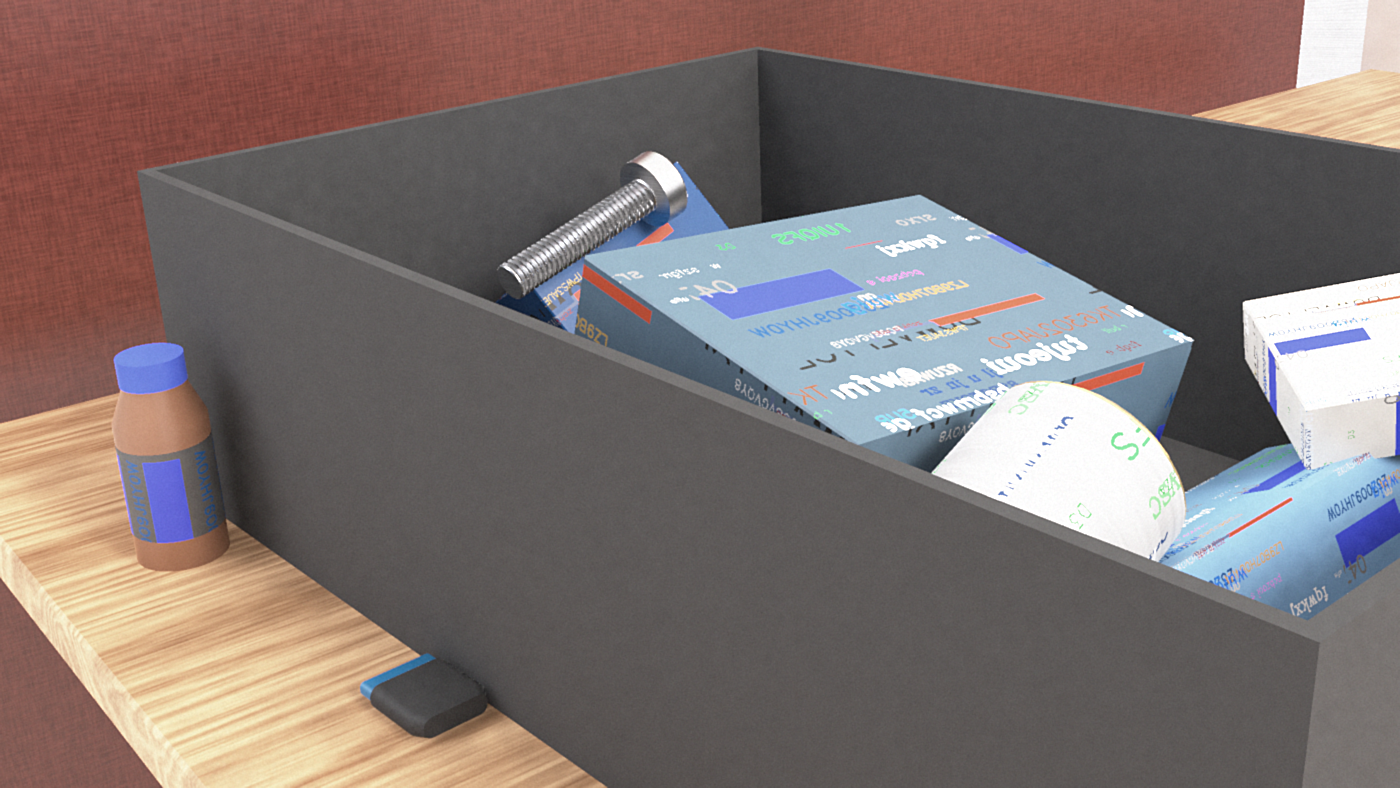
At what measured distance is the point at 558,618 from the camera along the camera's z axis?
57.3 centimetres

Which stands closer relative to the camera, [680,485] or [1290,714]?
[1290,714]

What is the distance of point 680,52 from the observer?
126.2cm

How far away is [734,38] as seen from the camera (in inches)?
50.78

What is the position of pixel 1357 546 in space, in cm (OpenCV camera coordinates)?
(23.4, 5.4, 57.3)

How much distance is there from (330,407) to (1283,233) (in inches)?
17.40

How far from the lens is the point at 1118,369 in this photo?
24.22 inches

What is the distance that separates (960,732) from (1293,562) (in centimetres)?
18.4

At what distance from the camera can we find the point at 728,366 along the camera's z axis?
0.568m

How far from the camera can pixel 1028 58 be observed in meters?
1.506

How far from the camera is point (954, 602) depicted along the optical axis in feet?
1.360

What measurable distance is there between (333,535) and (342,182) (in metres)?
0.211

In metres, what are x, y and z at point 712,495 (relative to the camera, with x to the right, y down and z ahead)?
(0.004, 0.030, 0.482)

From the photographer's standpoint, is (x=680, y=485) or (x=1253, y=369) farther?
(x=1253, y=369)

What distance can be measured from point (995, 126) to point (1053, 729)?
1.713ft

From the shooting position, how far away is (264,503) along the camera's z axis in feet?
2.470

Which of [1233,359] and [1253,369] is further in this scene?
[1233,359]
